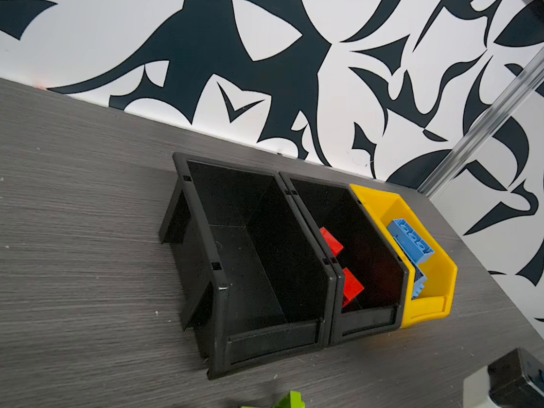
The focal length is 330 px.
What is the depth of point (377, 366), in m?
0.369
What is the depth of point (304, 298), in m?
0.311
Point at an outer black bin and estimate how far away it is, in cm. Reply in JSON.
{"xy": [256, 278], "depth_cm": 36.0}
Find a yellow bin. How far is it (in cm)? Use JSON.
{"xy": [386, 207], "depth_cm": 50.4}
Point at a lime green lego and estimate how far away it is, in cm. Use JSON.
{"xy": [292, 407], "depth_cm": 24.8}
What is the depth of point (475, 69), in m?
0.714
